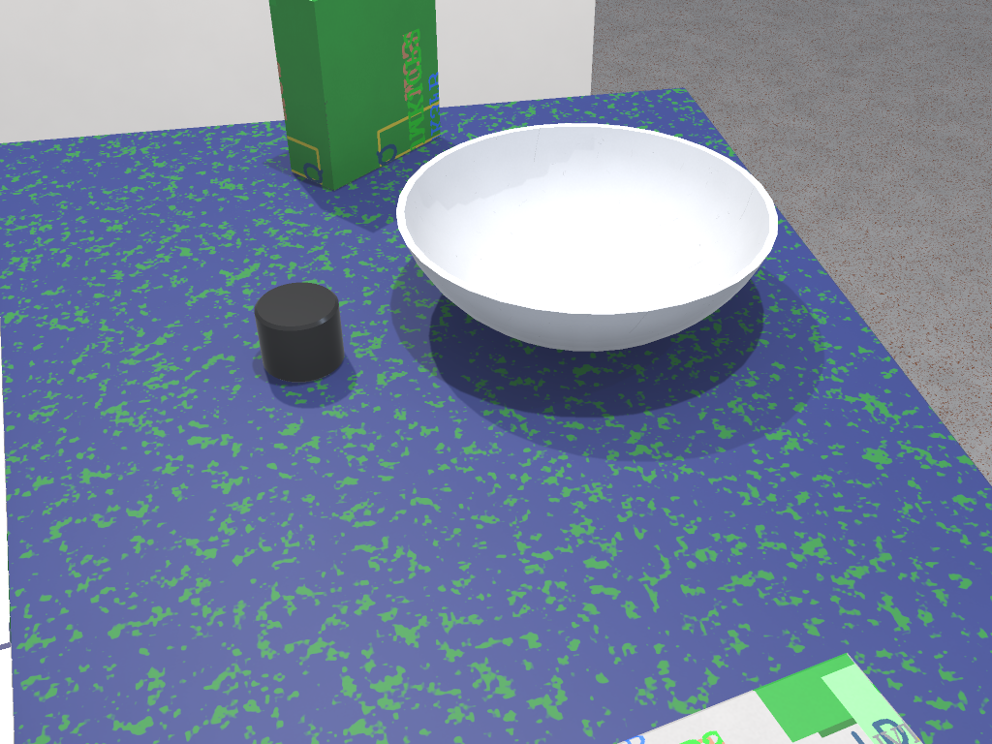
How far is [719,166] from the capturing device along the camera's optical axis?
44.7 cm

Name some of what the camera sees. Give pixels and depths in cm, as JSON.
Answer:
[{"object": "bowl", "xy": [586, 232], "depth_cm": 47.1}]

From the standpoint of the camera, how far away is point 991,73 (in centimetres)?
224.5

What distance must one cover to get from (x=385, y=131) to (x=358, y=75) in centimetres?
3.5

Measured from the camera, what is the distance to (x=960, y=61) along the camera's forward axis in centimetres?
229.3

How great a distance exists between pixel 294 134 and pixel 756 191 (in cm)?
21.6

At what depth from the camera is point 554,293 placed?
439 millimetres

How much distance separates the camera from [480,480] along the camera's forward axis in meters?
0.360

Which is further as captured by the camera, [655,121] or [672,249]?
[655,121]

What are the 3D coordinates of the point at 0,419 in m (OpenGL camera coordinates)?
(-0.172, -0.017, -0.384)

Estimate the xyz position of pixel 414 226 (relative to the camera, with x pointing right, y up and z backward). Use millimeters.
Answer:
(-31, 56, -421)

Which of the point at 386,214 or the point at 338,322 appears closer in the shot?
the point at 338,322

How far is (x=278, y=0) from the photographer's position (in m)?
0.473

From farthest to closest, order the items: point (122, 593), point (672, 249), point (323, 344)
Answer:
point (672, 249), point (323, 344), point (122, 593)

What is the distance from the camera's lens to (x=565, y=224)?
1.549 ft

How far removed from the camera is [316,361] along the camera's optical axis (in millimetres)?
396

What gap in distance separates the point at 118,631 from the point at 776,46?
2.298 m

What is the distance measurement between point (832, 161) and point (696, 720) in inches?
73.70
